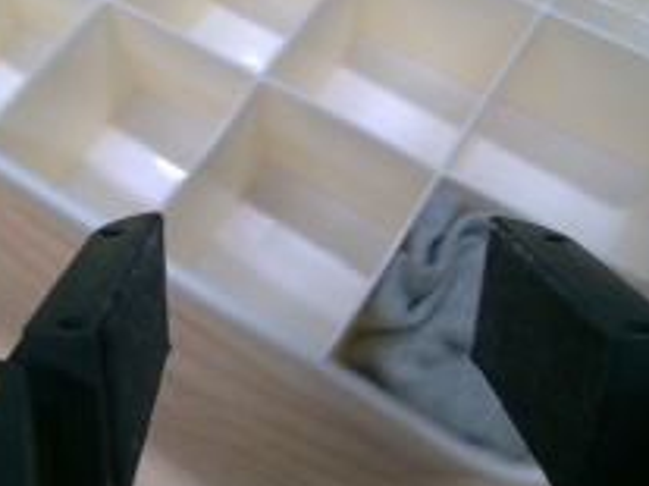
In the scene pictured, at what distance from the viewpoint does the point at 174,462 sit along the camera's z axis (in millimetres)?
200

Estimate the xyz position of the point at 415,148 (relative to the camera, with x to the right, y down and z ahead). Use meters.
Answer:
(0.031, -0.033, 0.240)

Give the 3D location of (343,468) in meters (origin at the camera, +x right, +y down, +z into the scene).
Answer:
(0.005, 0.066, 0.201)

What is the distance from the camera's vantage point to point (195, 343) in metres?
0.213

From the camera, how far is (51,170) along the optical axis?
22.5 centimetres

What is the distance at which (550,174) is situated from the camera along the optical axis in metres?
0.239

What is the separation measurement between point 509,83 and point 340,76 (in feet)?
0.193

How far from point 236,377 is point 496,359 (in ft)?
0.407

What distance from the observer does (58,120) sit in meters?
0.217

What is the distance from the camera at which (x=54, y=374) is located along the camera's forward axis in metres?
0.070

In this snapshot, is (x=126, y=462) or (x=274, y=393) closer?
(x=126, y=462)

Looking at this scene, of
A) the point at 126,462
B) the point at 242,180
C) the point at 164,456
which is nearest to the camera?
the point at 126,462

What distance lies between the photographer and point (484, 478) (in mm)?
200

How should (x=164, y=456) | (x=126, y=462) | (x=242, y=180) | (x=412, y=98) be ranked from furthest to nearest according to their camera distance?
1. (x=412, y=98)
2. (x=242, y=180)
3. (x=164, y=456)
4. (x=126, y=462)

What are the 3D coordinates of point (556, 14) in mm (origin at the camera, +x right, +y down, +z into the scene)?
(68, -68, 208)

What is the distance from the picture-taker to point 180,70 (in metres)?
0.222

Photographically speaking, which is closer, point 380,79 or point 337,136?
point 337,136

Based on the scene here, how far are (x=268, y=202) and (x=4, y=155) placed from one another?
8.5cm

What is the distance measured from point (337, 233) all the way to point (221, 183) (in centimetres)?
4.3

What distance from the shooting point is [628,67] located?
0.210 meters

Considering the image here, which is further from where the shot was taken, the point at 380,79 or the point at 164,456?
the point at 380,79

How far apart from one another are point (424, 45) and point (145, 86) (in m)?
0.101

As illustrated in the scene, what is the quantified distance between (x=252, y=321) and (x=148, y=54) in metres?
0.095
